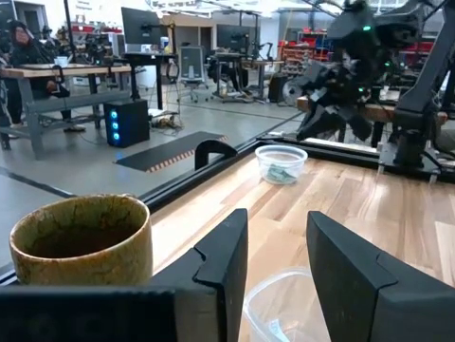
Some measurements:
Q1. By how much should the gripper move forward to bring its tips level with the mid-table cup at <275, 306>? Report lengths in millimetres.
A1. 154 millimetres.

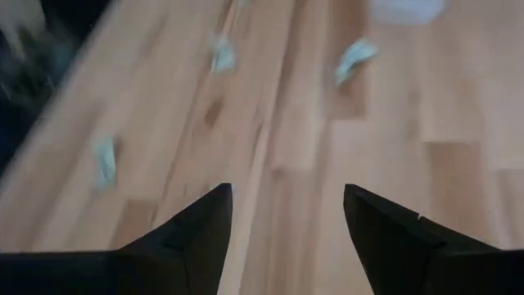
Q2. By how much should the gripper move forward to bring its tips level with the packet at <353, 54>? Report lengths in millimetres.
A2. 195 millimetres.

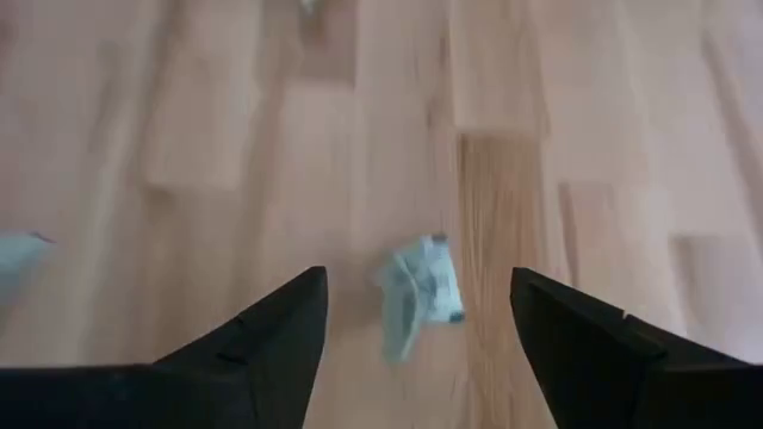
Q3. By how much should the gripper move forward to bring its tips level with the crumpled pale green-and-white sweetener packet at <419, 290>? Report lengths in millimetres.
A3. 34 millimetres.

